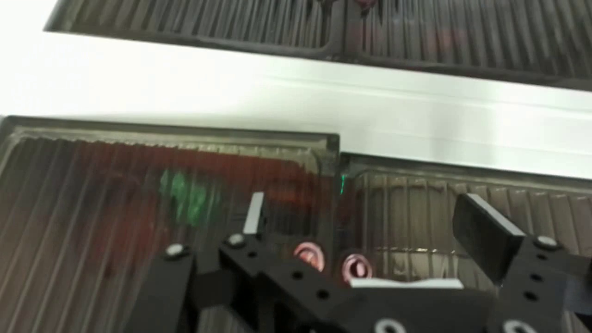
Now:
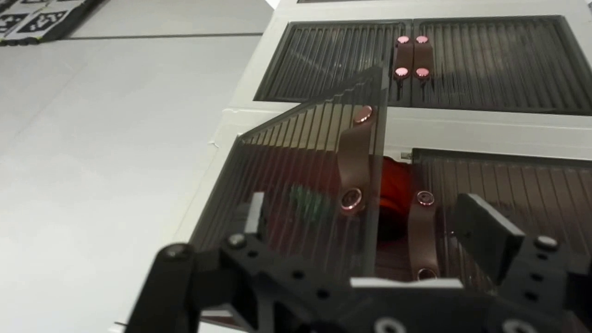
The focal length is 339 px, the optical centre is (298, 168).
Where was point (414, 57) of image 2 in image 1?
out of view
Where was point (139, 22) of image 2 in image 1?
out of view
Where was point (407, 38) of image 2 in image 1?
out of view
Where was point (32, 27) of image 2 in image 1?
out of view
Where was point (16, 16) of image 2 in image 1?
out of view
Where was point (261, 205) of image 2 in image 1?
on the gripper
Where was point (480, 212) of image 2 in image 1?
on the gripper
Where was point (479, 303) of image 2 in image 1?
on the gripper
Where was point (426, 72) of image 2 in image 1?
out of view
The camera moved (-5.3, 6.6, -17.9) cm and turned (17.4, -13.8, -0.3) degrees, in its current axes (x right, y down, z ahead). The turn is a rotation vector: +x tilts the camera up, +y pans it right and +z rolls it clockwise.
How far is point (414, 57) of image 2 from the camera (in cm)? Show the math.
Match in image 1: out of view, so can't triangulate
Depth by eye ≈ 47.4 cm
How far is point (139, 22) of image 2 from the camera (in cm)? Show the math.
Match in image 1: out of view, so can't triangulate
Depth by eye ≈ 135.9 cm
